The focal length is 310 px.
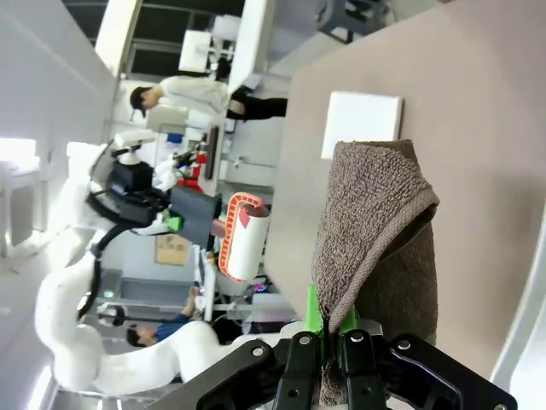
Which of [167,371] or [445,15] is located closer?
[445,15]

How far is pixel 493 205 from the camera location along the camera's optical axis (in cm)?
26.2

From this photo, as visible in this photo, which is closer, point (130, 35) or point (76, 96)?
point (76, 96)

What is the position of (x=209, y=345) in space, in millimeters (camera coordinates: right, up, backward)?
(-140, -312, -690)

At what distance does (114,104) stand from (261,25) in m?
4.689

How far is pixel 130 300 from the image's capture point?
5263 mm

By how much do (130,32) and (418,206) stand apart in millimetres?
6235

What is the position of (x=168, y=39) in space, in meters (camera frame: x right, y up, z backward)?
(-1.895, 3.311, -5.086)

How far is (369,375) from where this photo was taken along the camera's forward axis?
0.255ft

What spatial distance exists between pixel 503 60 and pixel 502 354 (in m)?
0.297

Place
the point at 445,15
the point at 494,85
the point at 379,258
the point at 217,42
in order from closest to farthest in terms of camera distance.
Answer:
1. the point at 379,258
2. the point at 494,85
3. the point at 445,15
4. the point at 217,42

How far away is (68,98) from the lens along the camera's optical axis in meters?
3.017

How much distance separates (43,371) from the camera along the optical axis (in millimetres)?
2422

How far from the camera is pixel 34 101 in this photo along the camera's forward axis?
7.182 ft

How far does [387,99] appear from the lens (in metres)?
0.414

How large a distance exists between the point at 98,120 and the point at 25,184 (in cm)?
248.3

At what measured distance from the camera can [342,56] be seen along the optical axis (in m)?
0.576

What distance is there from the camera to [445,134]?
0.330 metres

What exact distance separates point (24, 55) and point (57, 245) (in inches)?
88.35

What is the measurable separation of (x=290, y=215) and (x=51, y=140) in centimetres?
321.8

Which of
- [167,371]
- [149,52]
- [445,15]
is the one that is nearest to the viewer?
[445,15]

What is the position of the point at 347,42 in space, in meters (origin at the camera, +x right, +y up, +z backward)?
(0.549, 1.188, -1.888)

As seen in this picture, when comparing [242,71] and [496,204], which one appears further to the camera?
[242,71]
